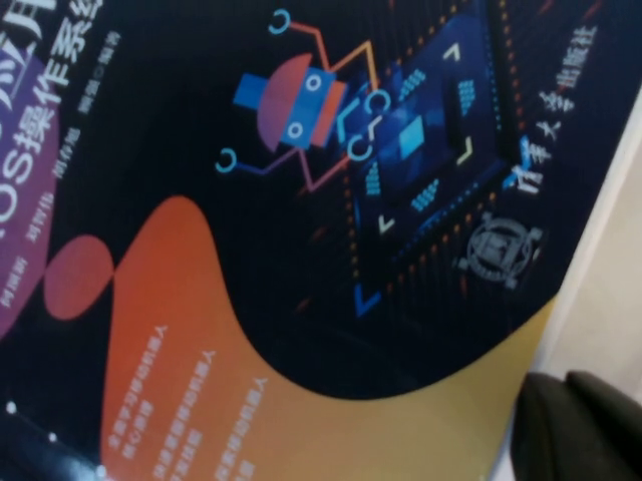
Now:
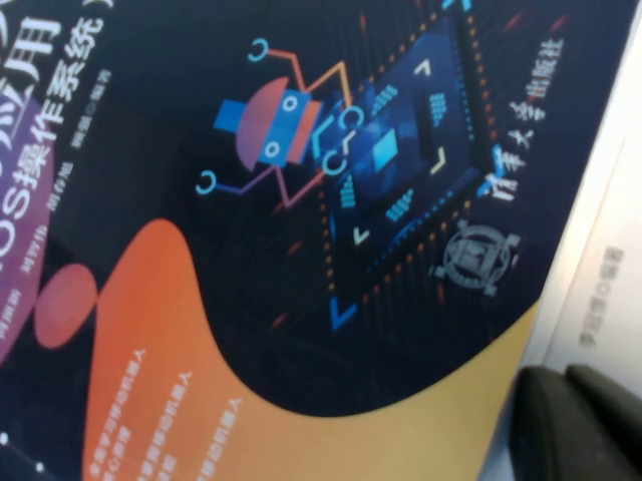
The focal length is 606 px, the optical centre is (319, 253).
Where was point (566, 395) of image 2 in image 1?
on the gripper
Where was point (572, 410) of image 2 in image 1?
on the gripper
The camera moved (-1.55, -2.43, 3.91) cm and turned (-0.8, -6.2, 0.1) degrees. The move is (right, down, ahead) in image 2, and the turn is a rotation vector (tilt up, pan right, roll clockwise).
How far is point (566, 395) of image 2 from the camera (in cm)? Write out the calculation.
In image 1: it moves with the camera, so can't triangulate
Estimated depth: about 10.3 cm
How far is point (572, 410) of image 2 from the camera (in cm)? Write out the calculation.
In image 1: it moves with the camera, so can't triangulate
Estimated depth: about 9.8 cm
